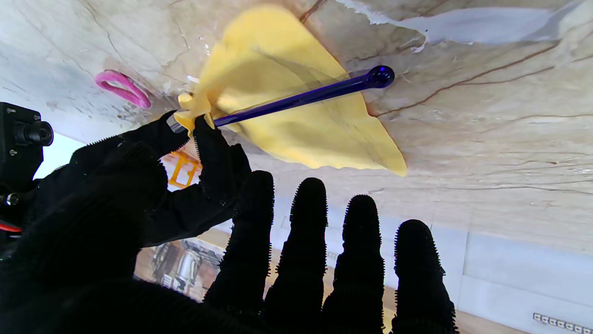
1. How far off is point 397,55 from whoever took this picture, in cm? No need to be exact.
10
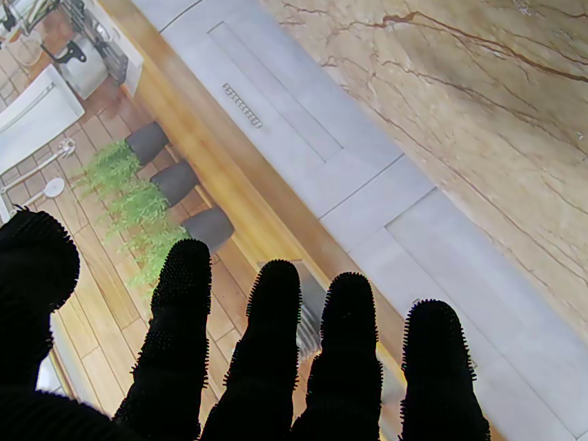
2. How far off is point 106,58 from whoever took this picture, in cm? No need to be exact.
53
